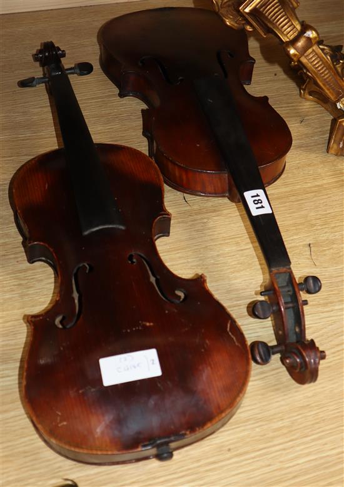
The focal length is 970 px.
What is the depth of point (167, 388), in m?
0.941
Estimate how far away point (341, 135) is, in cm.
128.3
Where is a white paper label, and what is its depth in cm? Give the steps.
Position in the image: (129, 367)
Edge pixels: (101, 372), (158, 361)
Apparent size = sqrt((158 - 101)^2 + (372 - 361)^2) = 58 px
Actual size: about 5.7 cm
Depth = focal length * actual size / apparent size = 970 * 5.7 / 58 = 95.3 cm
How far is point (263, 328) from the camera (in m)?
1.107
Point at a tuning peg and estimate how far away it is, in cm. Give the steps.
Position in the image: (270, 308)
Edge pixels: (252, 312), (308, 302)
Apparent size = sqrt((308 - 252)^2 + (312 - 302)^2) = 57 px
Actual size: about 5.8 cm
Depth = focal length * actual size / apparent size = 970 * 5.8 / 57 = 98.7 cm
